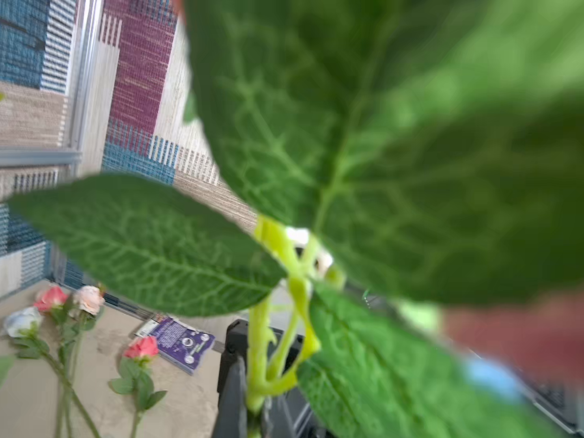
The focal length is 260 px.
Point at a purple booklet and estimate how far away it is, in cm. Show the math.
Position in the image: (184, 342)
Edge pixels: (147, 321), (202, 355)
Size in the image = √((202 − 147)² + (355 − 321)²) = 65 px
Real size ≈ 18.6 cm
Distance = focal length × real size ÷ size in the image = 260 × 18.6 ÷ 65 = 74.4 cm
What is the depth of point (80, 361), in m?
0.619
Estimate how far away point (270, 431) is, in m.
0.067
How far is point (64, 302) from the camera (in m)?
0.695
